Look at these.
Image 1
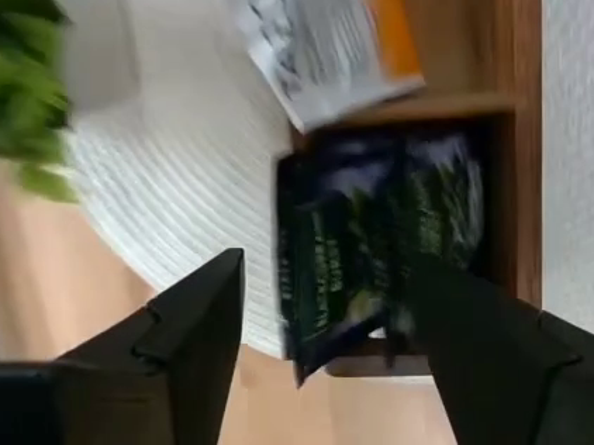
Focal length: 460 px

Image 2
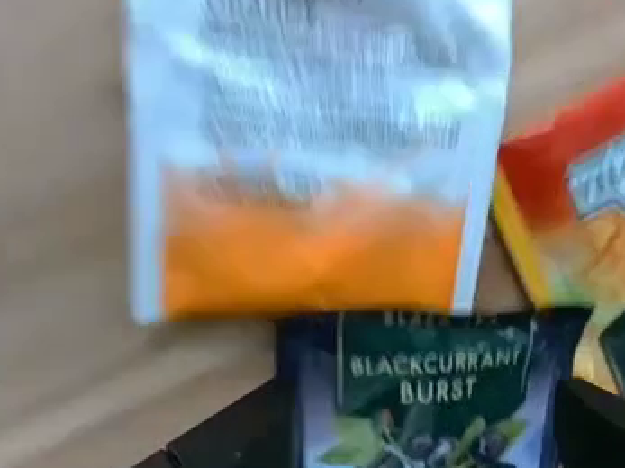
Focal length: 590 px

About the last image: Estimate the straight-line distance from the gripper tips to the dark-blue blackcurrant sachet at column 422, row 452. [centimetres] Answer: About 2.1 centimetres.
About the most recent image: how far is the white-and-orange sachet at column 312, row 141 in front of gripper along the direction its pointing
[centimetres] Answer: Roughly 0.9 centimetres.
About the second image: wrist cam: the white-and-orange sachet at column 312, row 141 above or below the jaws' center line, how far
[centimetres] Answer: The white-and-orange sachet at column 312, row 141 is 4.7 centimetres up.
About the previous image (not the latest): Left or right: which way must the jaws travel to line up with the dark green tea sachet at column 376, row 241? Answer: Right, that's it.
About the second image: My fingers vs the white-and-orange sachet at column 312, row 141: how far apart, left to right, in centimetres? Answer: I'd say 2.3 centimetres left.
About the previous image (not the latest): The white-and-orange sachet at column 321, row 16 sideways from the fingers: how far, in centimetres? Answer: Around 0.3 centimetres left.
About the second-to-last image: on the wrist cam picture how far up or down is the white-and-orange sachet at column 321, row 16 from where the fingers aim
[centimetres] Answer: I'd say 5.9 centimetres up.
